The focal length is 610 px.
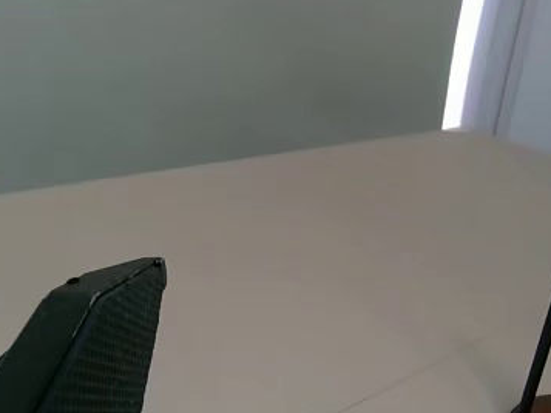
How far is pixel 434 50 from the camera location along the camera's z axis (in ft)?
3.010

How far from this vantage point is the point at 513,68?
3.201 ft

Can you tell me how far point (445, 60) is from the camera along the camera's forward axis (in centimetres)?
93.5

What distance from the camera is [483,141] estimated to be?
87.7 centimetres

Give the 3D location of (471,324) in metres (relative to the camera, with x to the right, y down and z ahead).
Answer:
(0.134, 0.081, 0.404)

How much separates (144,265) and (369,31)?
806 millimetres

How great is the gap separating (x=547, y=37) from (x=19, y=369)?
3.322 feet

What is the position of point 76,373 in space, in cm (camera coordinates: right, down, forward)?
(-2.2, 1.9, 6.8)

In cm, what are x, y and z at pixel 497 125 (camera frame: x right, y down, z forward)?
(37.6, -13.6, 101.0)

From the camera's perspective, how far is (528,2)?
94.0 centimetres

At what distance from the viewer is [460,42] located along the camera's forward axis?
37.39 inches

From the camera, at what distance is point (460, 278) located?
465 millimetres

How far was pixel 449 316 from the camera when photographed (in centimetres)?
41.1

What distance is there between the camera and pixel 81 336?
0.071 m
